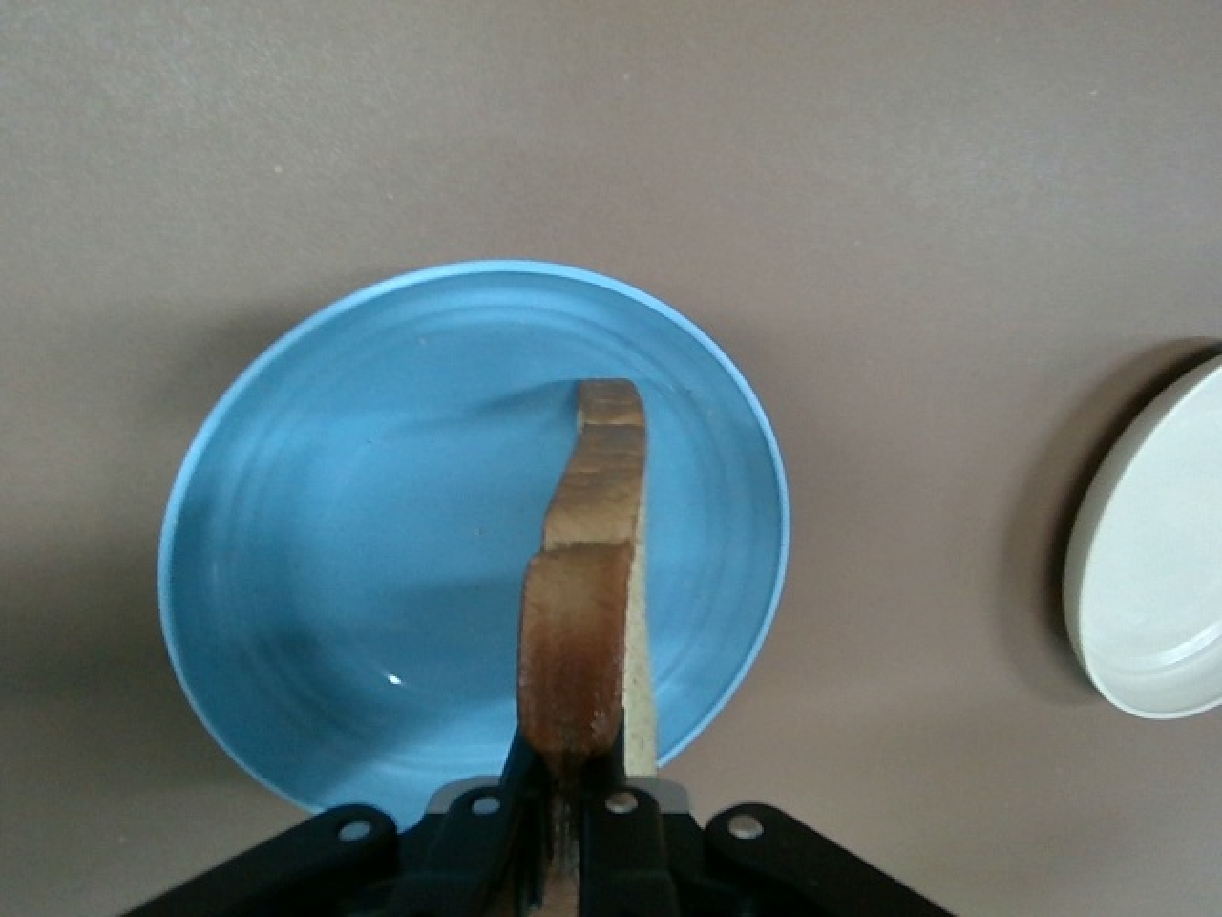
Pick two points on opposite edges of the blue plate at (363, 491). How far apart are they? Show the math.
Physical size ≈ 20.0 cm
Edge pixels: (162, 610), (779, 456)
Size in the image = √((779 - 162)² + (610 - 456)²) = 636 px
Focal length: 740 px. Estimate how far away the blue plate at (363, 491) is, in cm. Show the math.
Distance = focal length · physical size / size in the image = 740 · 20.0 / 636 = 23.3 cm
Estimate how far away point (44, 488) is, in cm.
21.1
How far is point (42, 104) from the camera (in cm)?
18.7
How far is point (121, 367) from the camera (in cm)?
20.9
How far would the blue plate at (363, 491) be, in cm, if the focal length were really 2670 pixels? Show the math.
Distance = focal length · physical size / size in the image = 2670 · 20.0 / 636 = 84.0 cm
